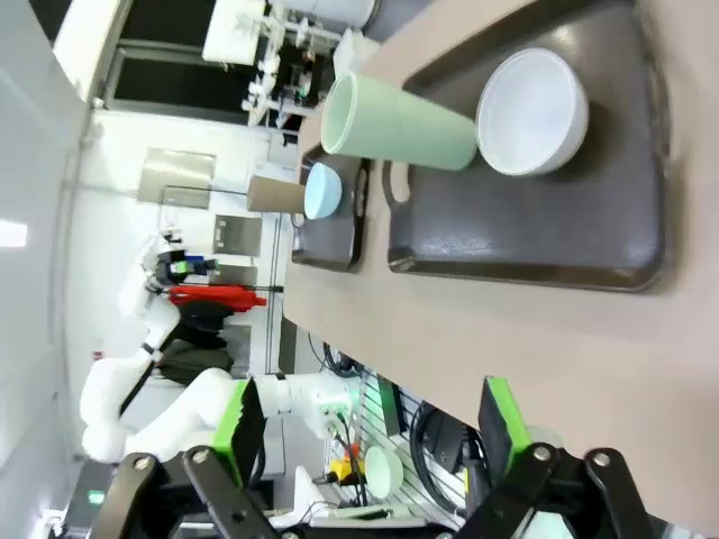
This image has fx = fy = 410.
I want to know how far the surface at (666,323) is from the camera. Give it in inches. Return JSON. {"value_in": 9.3}
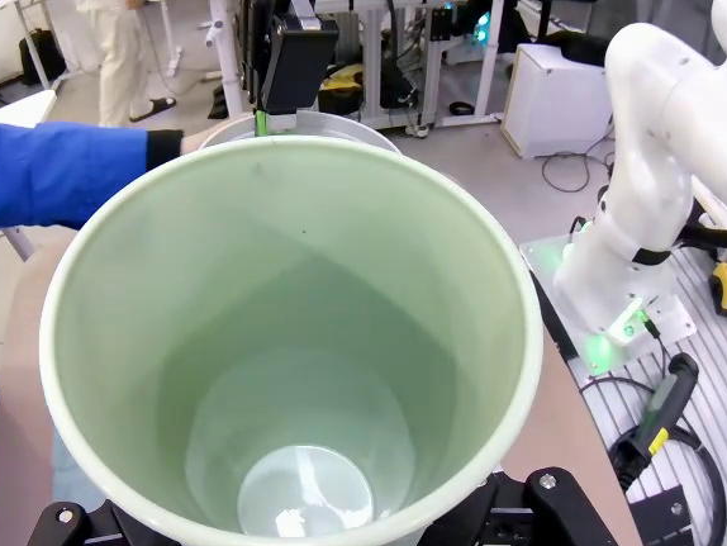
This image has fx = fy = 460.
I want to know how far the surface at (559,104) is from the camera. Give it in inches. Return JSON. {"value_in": 71.7}
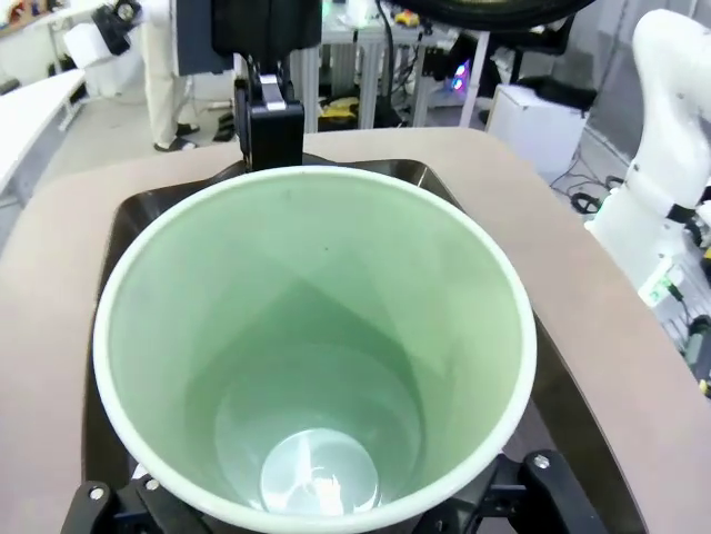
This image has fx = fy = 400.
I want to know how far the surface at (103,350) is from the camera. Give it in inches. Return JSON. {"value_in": 2.9}
